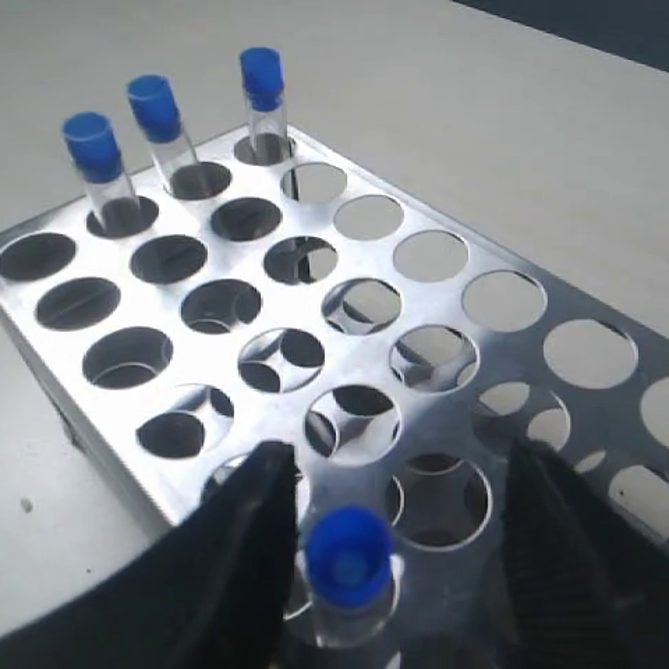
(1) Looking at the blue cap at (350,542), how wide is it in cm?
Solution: 1.1 cm
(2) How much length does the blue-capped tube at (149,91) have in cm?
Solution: 4.1 cm
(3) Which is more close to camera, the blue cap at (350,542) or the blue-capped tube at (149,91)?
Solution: The blue cap
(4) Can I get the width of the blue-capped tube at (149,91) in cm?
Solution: 1.0 cm
